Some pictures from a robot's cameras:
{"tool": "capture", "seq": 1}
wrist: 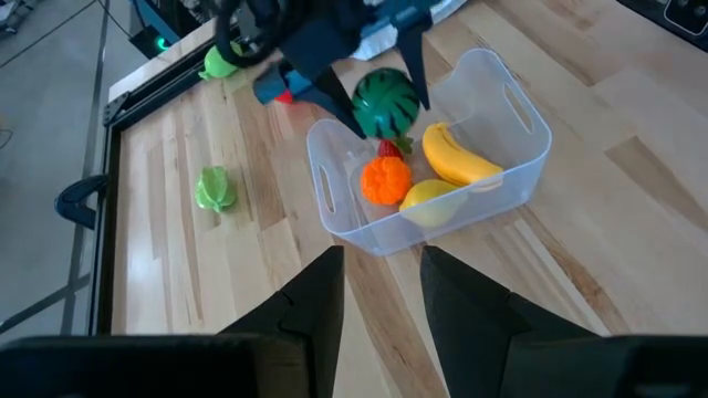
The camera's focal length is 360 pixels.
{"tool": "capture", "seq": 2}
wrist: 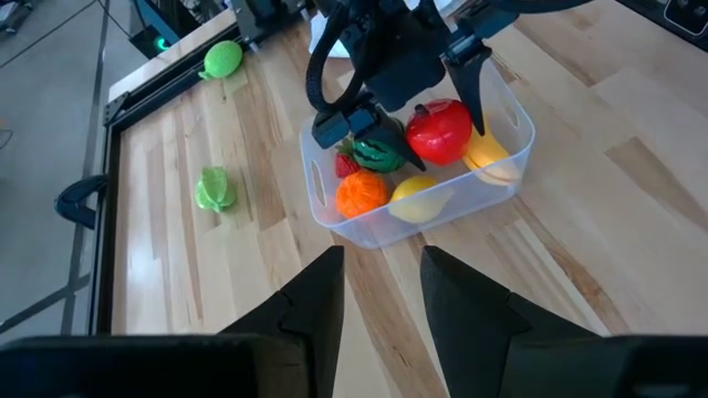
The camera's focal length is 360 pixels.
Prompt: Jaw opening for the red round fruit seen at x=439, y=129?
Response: around 5.6 cm

